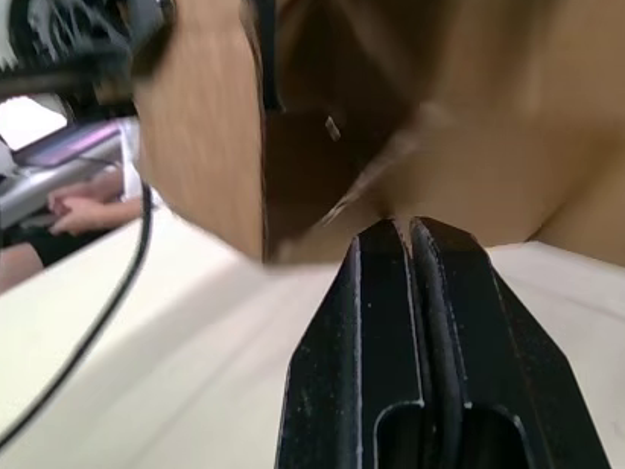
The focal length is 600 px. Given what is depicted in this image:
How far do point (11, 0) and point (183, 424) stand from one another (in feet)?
0.854

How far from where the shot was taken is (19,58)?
18.0 centimetres

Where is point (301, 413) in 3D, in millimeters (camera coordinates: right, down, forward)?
(-1, 18, 63)

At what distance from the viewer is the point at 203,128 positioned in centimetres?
11.0

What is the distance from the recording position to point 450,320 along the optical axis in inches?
2.68

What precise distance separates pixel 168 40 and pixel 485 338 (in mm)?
87

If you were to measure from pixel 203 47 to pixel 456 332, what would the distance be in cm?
6.9

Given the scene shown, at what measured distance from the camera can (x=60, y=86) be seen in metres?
0.177

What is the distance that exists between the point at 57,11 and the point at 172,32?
72 mm

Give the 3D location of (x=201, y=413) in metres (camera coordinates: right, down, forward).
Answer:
(-0.064, 0.105, 0.367)

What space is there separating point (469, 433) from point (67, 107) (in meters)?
0.163

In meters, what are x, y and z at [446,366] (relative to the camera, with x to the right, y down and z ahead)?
(0.015, 0.014, 0.065)

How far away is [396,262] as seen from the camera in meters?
0.079

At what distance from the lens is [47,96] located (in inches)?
7.09

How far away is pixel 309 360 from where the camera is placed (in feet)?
0.225

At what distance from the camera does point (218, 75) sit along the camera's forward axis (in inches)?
4.08

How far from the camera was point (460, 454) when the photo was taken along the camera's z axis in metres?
0.062
